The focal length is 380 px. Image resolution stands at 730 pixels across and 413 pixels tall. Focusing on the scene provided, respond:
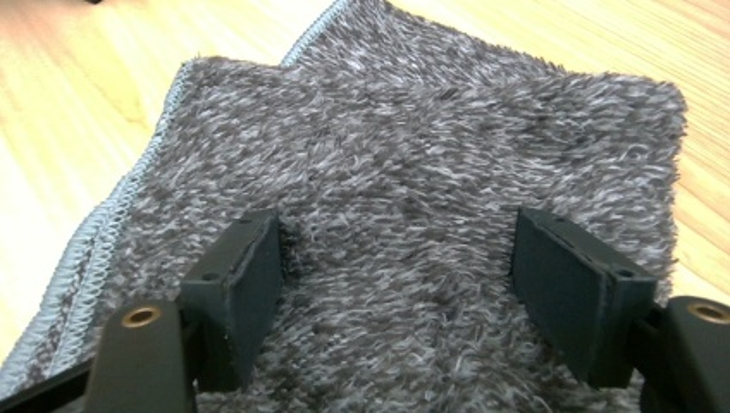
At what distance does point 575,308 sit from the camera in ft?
0.234

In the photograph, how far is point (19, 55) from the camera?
0.148m

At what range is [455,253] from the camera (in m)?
0.095

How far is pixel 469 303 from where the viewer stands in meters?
0.090

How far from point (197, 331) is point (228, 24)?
14.4 cm

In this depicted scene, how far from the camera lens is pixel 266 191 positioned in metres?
0.100

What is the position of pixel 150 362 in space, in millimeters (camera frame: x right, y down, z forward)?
(-29, 21, 50)

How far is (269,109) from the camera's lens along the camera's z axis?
0.388 feet

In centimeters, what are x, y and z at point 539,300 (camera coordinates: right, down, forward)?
(3.9, 2.1, 8.3)

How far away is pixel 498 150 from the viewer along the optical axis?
0.357 ft

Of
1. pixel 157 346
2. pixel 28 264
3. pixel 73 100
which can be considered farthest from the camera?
pixel 73 100

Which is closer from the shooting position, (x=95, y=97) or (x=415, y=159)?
(x=415, y=159)

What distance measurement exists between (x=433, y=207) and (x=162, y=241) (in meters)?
0.070

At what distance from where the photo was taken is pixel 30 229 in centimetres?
11.3

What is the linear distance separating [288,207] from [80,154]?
8.5 centimetres

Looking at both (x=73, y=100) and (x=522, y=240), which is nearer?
(x=522, y=240)

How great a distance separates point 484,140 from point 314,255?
0.060m
